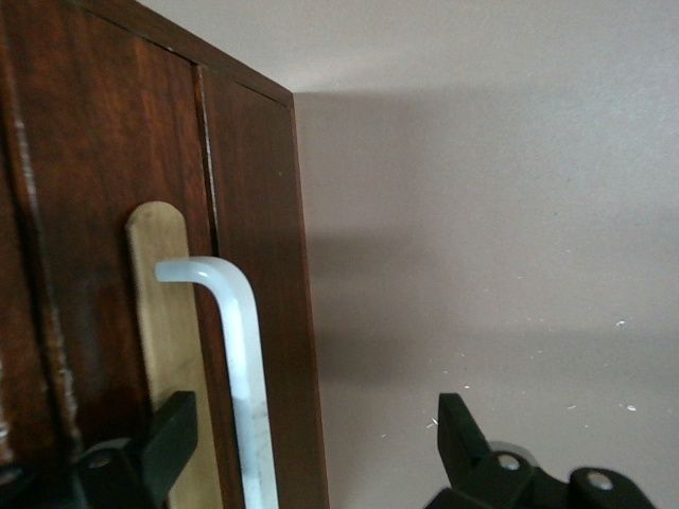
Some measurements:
Should the gripper go up or down in the onboard camera view so it's aimed squarely at the white handle at (241, 372)? up
Which way and how far, horizontally and vertically, to line the fingers up with the drawer at (171, 351)? Round it. 2 in left, 1 in up
From where this photo was taken, how far away is the drawer at (171, 351)? Round it. approx. 6 in
Estimate the left/right move needed to align the gripper with the white handle at (241, 372). Round it. 1 in left
Estimate the camera's range to the white handle at (241, 372). Round it. approx. 5 in
